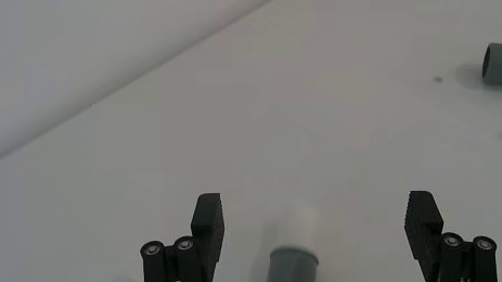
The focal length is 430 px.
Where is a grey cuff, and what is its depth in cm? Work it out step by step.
Pixel: (292, 271)
Edges: (268, 273), (316, 278)
Apparent size = √((316 − 268)² + (278 − 273)²) = 48 px
Actual size ≈ 2.4 cm
Depth = focal length × actual size ÷ apparent size = 430 × 2.4 ÷ 48 = 21.5 cm
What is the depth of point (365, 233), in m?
0.23
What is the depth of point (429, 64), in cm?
33.0
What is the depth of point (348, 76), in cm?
31.1
